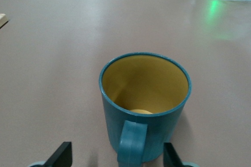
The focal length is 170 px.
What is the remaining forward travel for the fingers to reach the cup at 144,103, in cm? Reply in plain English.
The gripper's remaining advance to be level with the cup at 144,103 is 5.5 centimeters.
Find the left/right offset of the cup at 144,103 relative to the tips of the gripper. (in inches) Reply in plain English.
Relative to the jaws, the side-to-side position of the cup at 144,103 is 1.2 inches to the right.
